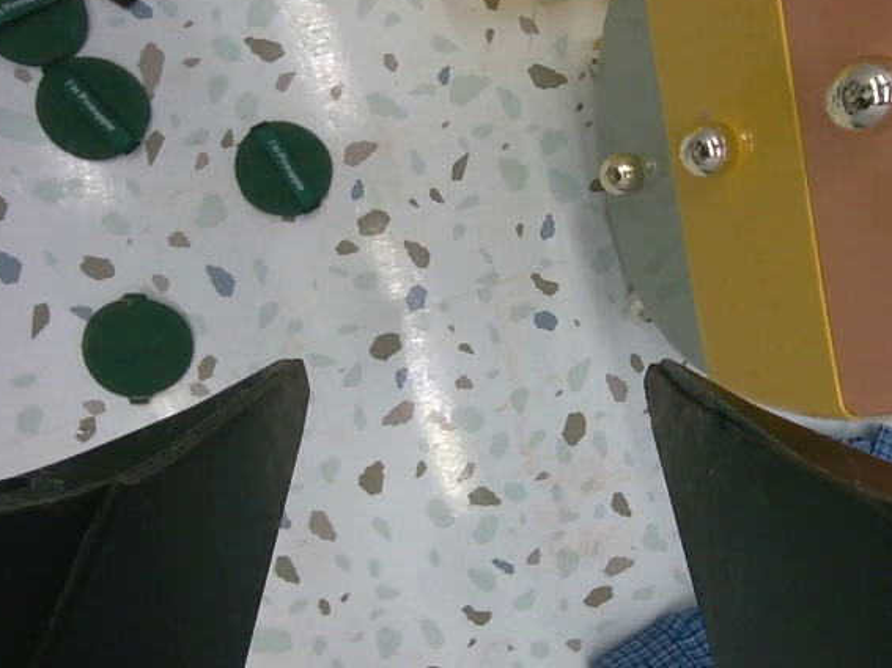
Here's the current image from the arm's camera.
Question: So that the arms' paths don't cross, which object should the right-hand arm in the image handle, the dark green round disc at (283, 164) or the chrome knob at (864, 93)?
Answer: The chrome knob

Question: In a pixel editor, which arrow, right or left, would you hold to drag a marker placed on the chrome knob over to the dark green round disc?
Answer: Left

